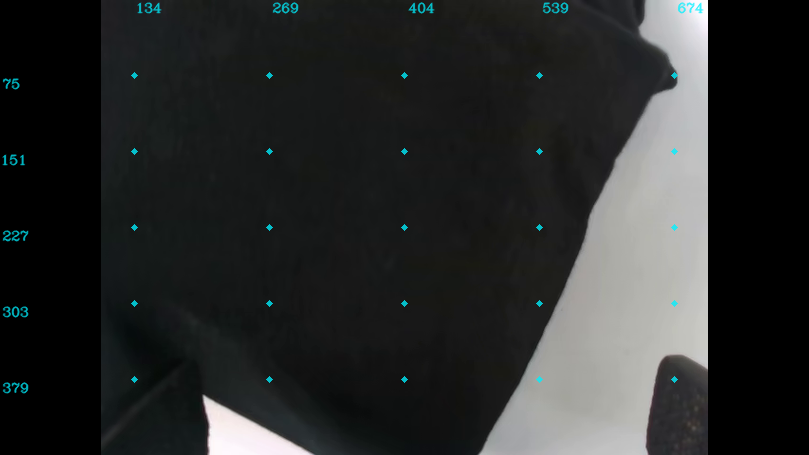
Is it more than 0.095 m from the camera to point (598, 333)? Yes.
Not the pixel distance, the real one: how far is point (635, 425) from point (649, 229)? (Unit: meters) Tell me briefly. The direct distance between point (635, 425) and point (649, 229) works out to 0.062 m.
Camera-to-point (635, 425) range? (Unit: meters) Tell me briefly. The camera sees point (635, 425) at a depth of 0.178 m.
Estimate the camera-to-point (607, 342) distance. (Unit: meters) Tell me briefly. In this image, the depth of point (607, 342) is roughly 0.172 m.
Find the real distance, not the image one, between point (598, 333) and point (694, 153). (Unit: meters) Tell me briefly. The straight-line distance between point (598, 333) and point (694, 153) is 0.058 m.
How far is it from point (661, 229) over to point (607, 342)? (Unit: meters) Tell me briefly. The straight-line distance between point (661, 229) and point (607, 342) is 0.037 m.
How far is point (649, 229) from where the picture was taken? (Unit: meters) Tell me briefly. The camera is separated from point (649, 229) by 0.164 m.
